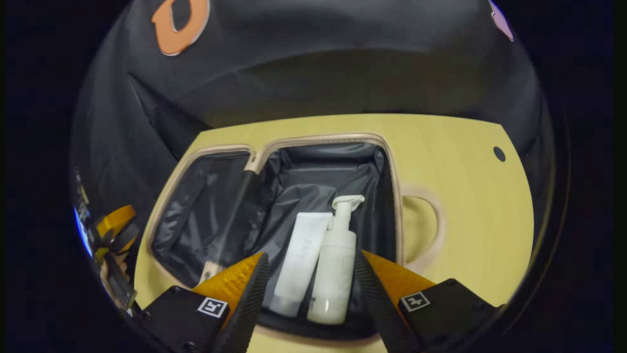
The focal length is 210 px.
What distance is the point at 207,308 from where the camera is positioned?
0.061 meters

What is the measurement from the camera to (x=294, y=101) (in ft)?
1.802

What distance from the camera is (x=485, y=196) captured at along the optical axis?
0.289m

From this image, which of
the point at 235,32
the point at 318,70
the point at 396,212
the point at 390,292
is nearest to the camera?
the point at 390,292

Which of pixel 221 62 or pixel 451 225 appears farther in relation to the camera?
pixel 221 62

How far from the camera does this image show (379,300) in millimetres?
84

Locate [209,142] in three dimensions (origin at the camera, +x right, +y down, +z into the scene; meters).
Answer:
(-0.308, -0.116, 0.557)

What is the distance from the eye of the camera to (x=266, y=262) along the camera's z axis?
0.440 ft

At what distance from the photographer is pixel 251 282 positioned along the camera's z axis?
0.327ft

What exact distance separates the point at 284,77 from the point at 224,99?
19.0cm

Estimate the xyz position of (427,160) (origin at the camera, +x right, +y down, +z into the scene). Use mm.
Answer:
(232, -38, 376)

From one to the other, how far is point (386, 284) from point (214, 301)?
0.287ft

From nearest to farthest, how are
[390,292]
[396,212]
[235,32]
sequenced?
1. [390,292]
2. [396,212]
3. [235,32]

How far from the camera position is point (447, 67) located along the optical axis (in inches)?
15.81

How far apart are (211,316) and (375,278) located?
88mm

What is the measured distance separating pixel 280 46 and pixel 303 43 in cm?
5.8

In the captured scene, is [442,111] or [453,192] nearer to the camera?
[453,192]

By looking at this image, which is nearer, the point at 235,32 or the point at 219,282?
the point at 219,282

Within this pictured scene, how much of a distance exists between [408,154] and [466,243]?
233mm

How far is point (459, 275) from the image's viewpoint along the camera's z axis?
0.713 ft

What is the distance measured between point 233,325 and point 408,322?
0.235 feet

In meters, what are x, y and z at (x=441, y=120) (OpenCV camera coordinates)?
(0.336, -0.169, 0.452)

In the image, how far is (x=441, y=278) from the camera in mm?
223
